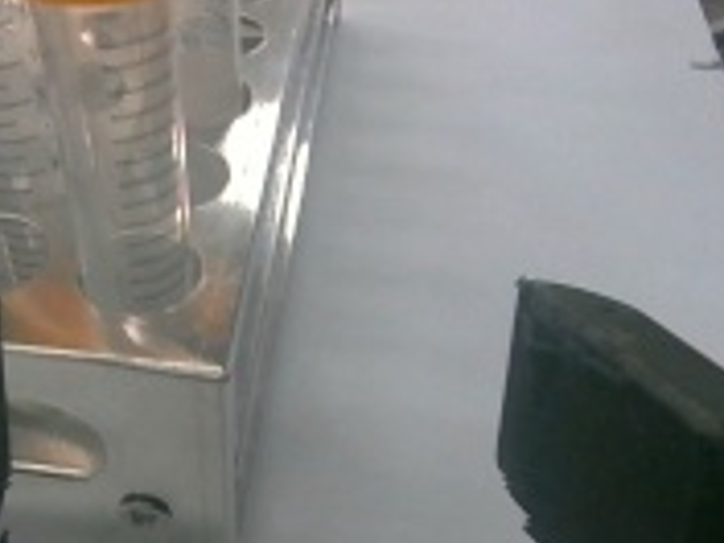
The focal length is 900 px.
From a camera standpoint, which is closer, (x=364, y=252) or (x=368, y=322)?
(x=368, y=322)

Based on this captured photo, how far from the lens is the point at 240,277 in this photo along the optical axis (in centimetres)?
13.3

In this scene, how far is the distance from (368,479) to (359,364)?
0.03 m

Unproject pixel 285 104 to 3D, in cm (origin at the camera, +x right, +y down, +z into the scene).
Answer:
(-1.5, -3.1, 17.2)

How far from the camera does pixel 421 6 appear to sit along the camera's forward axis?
0.36 metres

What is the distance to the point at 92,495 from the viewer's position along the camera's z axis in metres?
0.14

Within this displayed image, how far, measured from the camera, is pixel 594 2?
369 millimetres

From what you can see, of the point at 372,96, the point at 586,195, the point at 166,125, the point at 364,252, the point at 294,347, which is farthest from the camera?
the point at 372,96

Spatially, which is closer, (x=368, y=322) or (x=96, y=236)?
(x=96, y=236)

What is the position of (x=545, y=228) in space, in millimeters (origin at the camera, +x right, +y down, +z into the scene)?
(50, -11, 267)

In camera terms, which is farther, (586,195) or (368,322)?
(586,195)

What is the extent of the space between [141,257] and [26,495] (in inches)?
1.99

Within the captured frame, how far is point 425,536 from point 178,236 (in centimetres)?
9.5

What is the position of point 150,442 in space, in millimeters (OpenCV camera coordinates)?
(-31, 25, 129)

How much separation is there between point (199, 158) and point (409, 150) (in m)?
0.14

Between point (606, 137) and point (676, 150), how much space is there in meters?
0.02

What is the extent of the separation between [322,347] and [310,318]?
10 millimetres

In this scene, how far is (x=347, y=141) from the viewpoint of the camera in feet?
0.95

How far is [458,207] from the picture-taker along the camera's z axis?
0.887ft

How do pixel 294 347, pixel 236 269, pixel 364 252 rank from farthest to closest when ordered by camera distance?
pixel 364 252, pixel 294 347, pixel 236 269

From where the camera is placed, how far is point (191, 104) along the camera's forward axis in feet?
0.51

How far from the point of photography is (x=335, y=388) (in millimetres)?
215

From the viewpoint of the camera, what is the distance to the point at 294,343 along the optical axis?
224 millimetres
